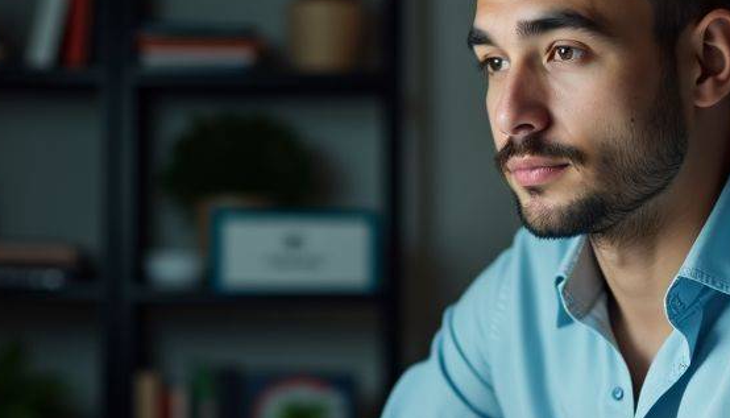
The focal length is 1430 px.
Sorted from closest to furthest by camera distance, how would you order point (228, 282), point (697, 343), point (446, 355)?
point (697, 343) < point (446, 355) < point (228, 282)

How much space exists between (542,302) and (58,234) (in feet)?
5.91

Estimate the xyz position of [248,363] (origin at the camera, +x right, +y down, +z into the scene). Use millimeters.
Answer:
(-249, 331, 3065)

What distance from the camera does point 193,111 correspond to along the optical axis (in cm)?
307

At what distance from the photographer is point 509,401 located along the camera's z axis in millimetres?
1453

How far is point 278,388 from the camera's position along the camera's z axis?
2945 mm

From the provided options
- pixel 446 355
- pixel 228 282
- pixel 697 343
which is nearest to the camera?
pixel 697 343

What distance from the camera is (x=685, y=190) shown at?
1.40m

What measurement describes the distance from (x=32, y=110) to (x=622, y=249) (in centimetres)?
194

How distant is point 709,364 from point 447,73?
6.21ft

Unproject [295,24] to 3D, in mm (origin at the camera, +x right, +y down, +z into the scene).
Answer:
(-138, -371, 2913)

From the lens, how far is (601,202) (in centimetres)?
135

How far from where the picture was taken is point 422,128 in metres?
3.09

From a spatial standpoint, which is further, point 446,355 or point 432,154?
point 432,154

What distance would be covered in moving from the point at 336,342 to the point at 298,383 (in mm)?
169

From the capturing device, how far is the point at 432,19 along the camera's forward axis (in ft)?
10.1

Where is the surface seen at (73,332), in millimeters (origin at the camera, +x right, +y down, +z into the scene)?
(-620, 265, 3065)

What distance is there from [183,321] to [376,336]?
0.41 metres

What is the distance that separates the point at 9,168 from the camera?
3064mm

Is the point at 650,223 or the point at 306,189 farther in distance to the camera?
the point at 306,189

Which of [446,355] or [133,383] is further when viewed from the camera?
[133,383]

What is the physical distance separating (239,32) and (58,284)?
0.60m

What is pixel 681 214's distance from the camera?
4.59ft
